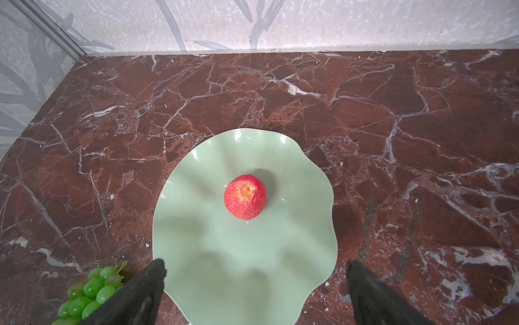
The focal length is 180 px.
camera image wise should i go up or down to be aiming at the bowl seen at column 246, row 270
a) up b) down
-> b
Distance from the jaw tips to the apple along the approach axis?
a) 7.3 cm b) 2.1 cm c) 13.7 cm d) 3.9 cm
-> c
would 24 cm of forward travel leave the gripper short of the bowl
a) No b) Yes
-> a
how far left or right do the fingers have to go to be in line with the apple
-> Left by 0.7 cm.
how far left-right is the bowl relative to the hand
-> Left by 0.7 cm.
